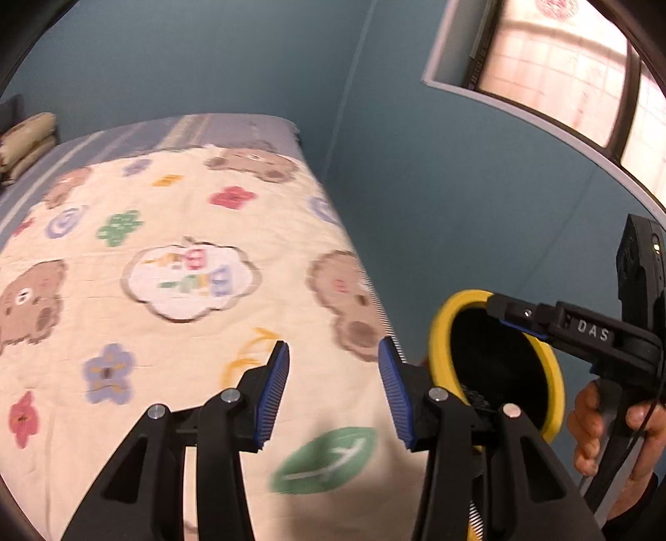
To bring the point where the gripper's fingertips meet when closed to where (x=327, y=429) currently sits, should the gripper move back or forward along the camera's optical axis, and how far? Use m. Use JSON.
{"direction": "forward", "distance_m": 0.077}

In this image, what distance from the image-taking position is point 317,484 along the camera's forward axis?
0.552ft

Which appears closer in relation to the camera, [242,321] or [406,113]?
[242,321]

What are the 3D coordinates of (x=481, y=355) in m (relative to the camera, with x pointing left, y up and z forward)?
(-0.281, -0.137, 0.411)

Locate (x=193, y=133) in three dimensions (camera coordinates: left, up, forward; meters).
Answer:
(0.595, 0.637, 0.838)

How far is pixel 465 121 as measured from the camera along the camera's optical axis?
1.784ft

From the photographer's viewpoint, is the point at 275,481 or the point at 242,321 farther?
the point at 242,321

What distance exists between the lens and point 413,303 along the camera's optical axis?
83.6 centimetres

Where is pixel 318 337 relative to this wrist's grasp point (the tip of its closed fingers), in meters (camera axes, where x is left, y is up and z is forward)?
(0.016, -0.026, 0.147)

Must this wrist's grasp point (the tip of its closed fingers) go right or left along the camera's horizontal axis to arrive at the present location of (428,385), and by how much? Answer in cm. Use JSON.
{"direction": "right", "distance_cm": 3.5}

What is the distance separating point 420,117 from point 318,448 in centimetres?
95.7

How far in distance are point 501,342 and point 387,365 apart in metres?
0.402

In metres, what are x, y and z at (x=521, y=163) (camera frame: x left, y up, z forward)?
(-0.424, 0.268, 0.413)

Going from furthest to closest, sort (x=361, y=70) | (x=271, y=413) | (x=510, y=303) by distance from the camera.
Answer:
(x=361, y=70), (x=510, y=303), (x=271, y=413)

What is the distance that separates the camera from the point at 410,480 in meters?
0.176

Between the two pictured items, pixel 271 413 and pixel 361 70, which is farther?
pixel 361 70

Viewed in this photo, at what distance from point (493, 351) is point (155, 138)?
137.5cm

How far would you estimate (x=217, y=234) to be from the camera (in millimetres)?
364

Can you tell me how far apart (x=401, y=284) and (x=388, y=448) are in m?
0.749

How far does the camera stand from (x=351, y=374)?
0.254 m

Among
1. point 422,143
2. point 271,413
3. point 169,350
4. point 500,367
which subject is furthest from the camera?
point 422,143

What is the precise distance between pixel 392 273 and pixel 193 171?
760 mm

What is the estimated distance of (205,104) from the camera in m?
1.118

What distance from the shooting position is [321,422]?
212 millimetres

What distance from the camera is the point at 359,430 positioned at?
0.211m

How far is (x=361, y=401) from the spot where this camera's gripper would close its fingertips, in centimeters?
13.5

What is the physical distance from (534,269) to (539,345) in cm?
17.8
